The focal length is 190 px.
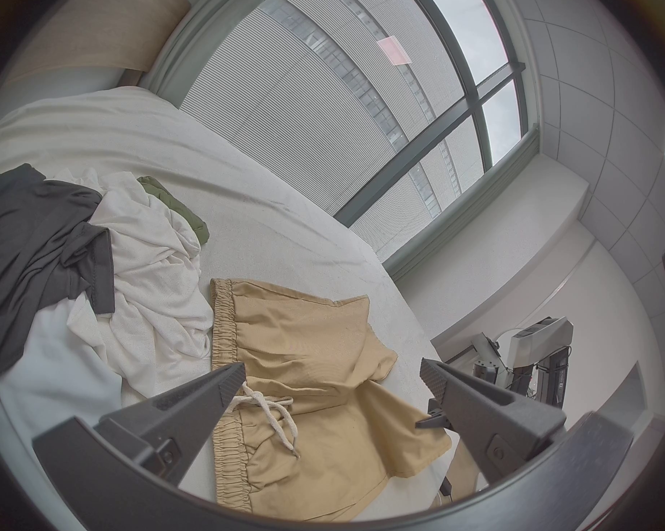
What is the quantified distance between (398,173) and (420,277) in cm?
121.4

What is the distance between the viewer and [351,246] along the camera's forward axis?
3.604ft

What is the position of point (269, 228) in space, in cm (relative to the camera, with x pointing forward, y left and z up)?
(49.3, 17.2, 10.3)

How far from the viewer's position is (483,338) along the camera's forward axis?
1731mm

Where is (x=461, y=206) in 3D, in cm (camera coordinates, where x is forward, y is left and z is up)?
(162.1, -129.5, 59.4)

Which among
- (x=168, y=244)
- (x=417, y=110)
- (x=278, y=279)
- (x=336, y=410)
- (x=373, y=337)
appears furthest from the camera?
(x=417, y=110)

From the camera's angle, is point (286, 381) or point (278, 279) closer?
point (286, 381)

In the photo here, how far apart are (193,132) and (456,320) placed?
242.0cm

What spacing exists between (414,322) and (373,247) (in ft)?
3.037

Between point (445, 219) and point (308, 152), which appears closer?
point (308, 152)

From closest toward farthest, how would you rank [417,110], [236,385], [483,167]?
[236,385] → [417,110] → [483,167]

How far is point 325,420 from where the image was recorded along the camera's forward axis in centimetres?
22.6

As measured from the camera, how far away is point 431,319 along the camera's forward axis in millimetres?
1838

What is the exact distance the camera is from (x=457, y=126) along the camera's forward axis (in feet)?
3.663

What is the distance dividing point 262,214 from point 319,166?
0.868 m

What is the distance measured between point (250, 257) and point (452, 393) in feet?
1.233

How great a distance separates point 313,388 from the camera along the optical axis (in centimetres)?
21.8

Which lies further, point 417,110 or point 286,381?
point 417,110

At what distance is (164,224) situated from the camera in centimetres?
18.6

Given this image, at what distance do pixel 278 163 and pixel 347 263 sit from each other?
80.4cm

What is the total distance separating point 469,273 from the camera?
5.640ft

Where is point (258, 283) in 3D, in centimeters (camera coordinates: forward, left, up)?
(31.8, 13.1, -3.2)

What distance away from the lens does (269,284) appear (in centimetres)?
34.1
